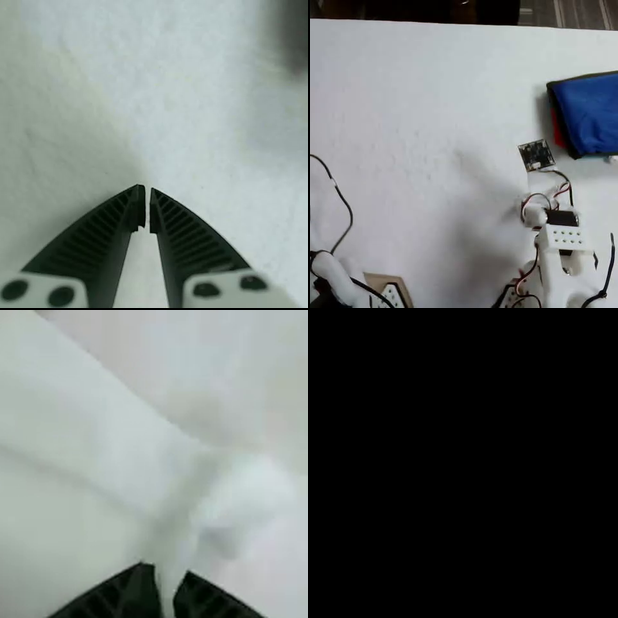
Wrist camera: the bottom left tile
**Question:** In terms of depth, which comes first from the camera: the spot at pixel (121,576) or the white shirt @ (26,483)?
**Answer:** the spot at pixel (121,576)

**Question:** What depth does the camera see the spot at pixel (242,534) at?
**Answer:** about 14.2cm

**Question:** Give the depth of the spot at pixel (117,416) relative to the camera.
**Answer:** about 15.2cm

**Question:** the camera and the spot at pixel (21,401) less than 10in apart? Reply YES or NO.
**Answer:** YES

